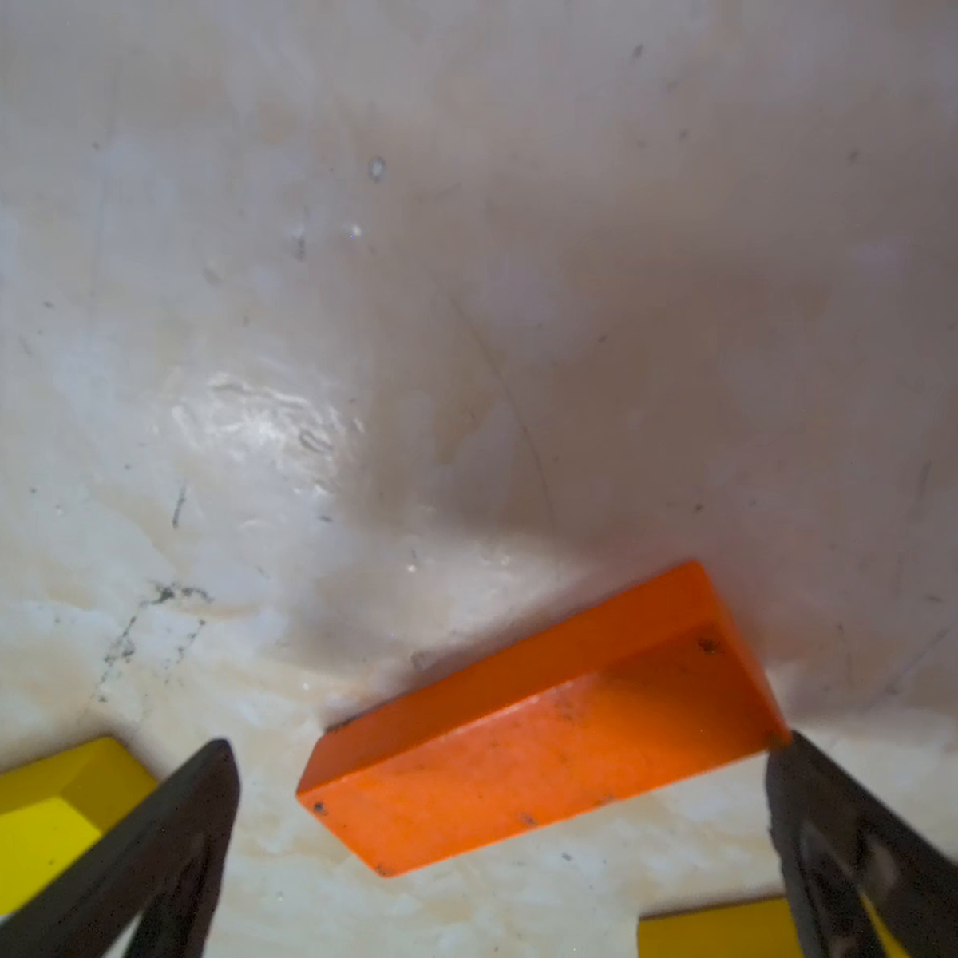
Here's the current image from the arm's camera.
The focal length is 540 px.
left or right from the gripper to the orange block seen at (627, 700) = right
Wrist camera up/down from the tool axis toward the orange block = up
